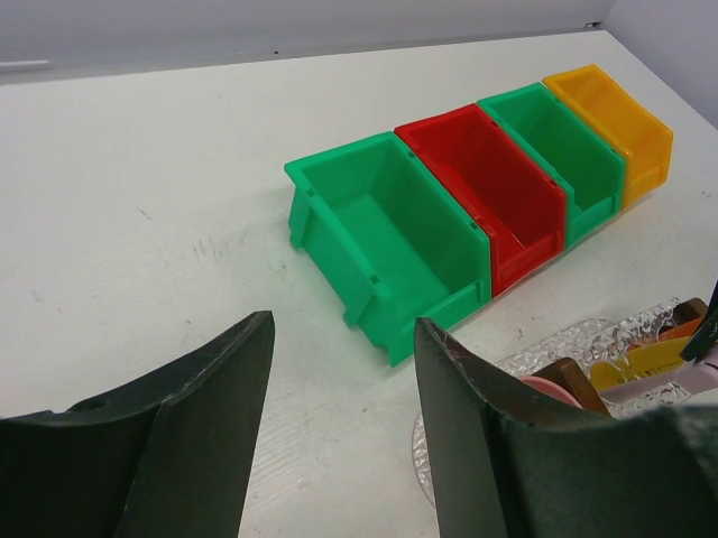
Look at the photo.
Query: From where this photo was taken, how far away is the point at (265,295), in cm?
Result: 38.4 centimetres.
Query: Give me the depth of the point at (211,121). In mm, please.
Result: 470 millimetres.
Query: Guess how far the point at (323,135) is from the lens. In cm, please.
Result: 50.3 centimetres.
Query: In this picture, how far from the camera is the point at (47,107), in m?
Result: 0.425 metres.
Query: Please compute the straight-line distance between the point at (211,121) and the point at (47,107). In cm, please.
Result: 15.3 centimetres.
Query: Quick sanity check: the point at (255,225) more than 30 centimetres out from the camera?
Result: Yep.
